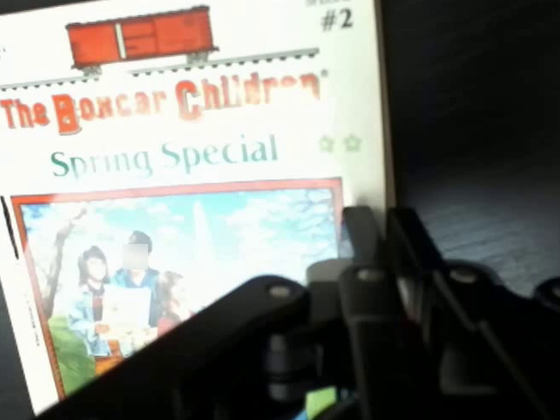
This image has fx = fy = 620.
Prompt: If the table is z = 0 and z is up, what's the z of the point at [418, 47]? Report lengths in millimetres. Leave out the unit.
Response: 0

